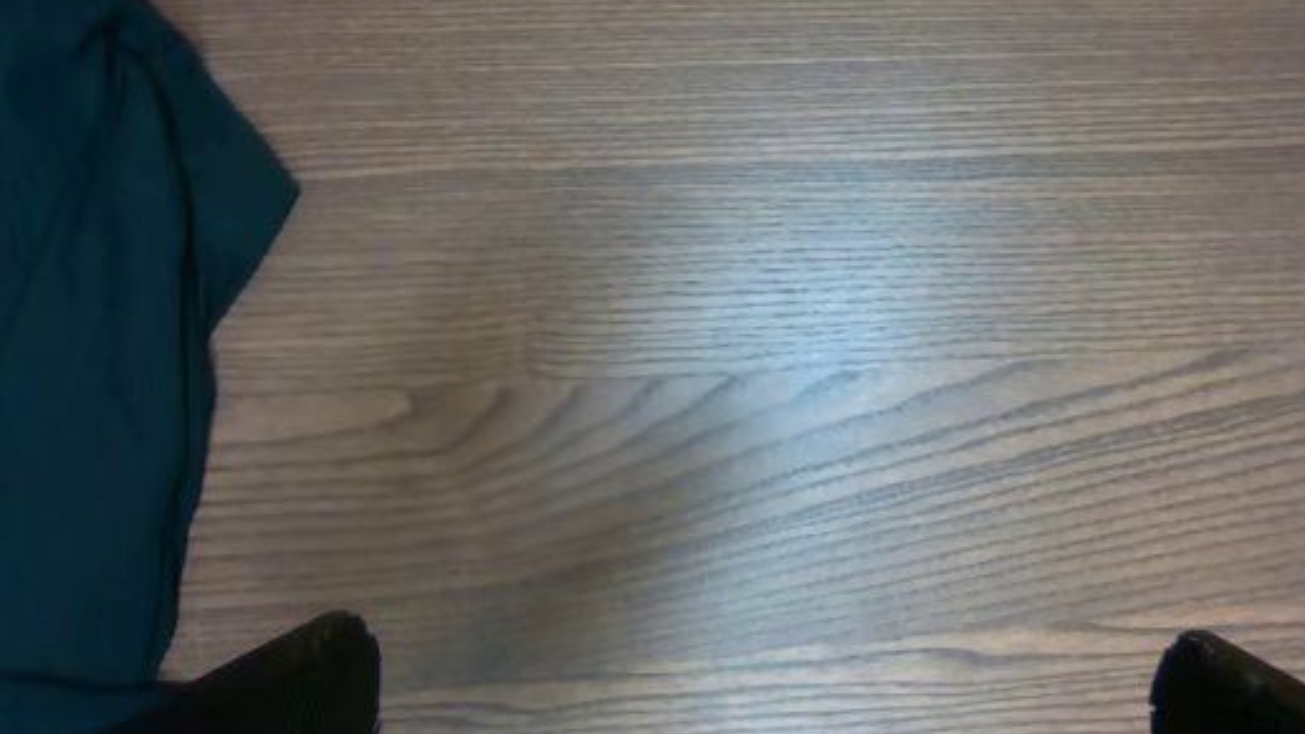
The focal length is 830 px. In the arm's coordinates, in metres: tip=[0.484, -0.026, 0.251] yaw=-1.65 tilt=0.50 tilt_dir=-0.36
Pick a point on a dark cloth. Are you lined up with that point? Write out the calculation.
Dark cloth: at (125, 180)
Where the gripper would land: (679, 464)
Offset right in the image: about -0.205 m
Offset up in the image: about 0.106 m
Image right, in the arm's axes = (cos(yaw), sin(yaw)) = (cos(-1.65), sin(-1.65)) = (-0.079, -0.997)
Image up, in the arm's axes = (-sin(yaw), cos(yaw)) = (0.997, -0.079)
Move = offset right * image right + offset up * image up = -0.205 * (-0.079, -0.997) + 0.106 * (0.997, -0.079) = (0.122, 0.196) m
Target = tip + move = (0.484, -0.026) + (0.122, 0.196) = (0.606, 0.170) m
Distance to move = sqrt(0.122^2 + 0.196^2) = 0.231 m
Lined up (within 0.02 m)? 0.231 >= 0.02, so no
